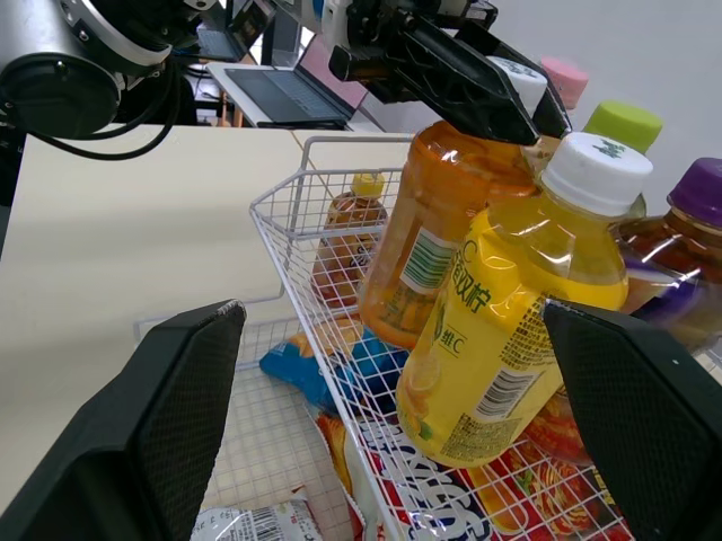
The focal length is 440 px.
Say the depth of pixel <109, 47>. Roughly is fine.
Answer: 25 cm
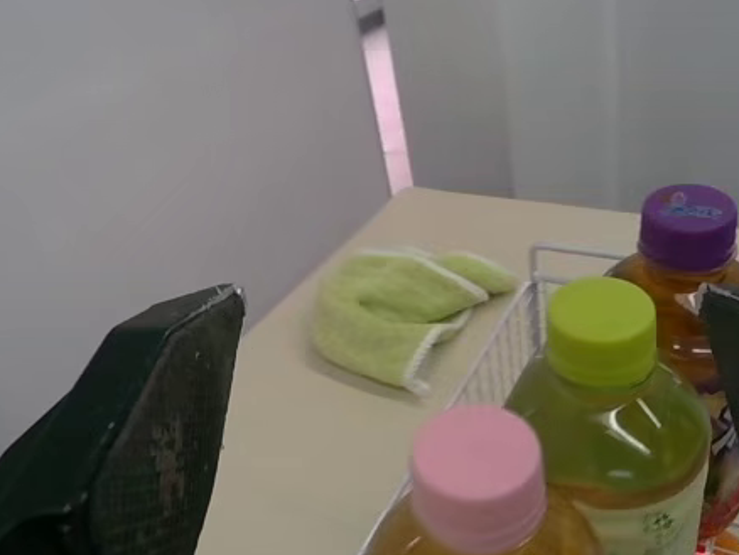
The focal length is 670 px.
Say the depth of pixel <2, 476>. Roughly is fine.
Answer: 6 cm
